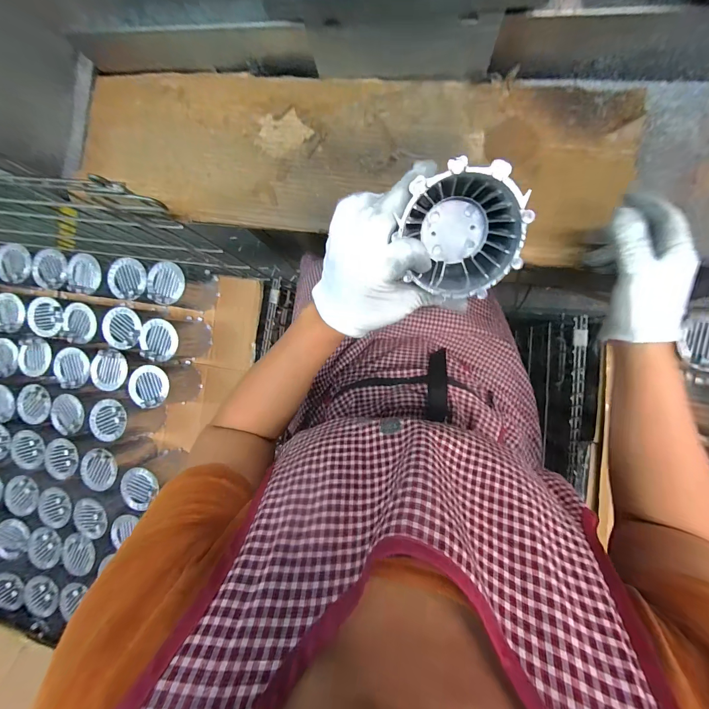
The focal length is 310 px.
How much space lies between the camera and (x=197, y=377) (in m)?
0.73

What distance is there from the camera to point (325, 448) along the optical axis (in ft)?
0.88

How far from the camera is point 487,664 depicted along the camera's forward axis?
0.16 m

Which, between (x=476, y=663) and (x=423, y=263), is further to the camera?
(x=423, y=263)

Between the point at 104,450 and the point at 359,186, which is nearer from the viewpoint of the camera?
the point at 359,186

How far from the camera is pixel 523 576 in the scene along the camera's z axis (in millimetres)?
187

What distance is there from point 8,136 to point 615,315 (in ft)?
2.46

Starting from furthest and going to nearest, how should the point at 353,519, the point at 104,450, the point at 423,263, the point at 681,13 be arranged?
the point at 104,450, the point at 681,13, the point at 423,263, the point at 353,519

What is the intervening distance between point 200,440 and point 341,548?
8.32 inches

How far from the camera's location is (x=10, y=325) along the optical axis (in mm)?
667

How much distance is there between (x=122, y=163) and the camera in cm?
45.0

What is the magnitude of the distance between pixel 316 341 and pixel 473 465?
0.19m

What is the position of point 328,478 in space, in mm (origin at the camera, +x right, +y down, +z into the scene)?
(-20, 98, 242)

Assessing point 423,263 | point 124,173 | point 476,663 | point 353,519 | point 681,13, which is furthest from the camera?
point 124,173

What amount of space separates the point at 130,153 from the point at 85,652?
56.5cm

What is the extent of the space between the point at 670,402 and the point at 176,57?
2.289 feet

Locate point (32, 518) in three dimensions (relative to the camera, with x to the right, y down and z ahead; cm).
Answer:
(-71.7, 36.6, 68.4)

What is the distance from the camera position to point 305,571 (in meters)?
0.19

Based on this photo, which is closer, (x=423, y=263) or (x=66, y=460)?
(x=423, y=263)

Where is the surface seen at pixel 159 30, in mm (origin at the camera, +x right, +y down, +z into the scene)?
(-243, -405, 383)

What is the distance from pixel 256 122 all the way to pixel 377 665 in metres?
0.56

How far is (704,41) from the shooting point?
325 millimetres

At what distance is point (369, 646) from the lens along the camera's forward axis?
16.7 centimetres
